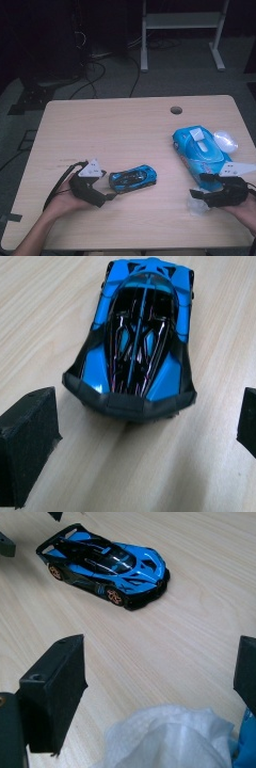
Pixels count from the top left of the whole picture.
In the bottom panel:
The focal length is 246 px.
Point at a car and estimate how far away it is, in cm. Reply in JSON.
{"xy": [106, 562], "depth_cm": 24.5}
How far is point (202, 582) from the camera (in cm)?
24.3
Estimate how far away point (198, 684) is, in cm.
17.3
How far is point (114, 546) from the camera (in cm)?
25.8
